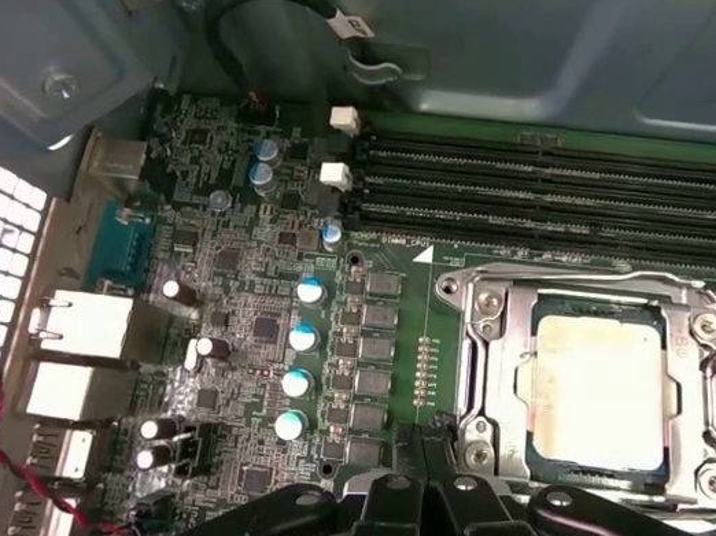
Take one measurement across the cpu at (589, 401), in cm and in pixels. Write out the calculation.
Actual size ≈ 4.4 cm
Edge pixels: (588, 466), (591, 316)
Size in pixels = √((591 - 588)² + (466 - 316)²) = 150 px
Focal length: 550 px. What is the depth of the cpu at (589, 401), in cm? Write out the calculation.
Depth = focal length × actual size / size in pixels = 550 × 4.4 / 150 = 16.1 cm
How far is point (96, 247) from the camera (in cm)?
17.5
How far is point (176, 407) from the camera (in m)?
0.173
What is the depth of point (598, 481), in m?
0.162
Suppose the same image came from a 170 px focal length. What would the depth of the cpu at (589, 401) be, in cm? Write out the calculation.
Depth = focal length × actual size / size in pixels = 170 × 4.4 / 150 = 5.0 cm
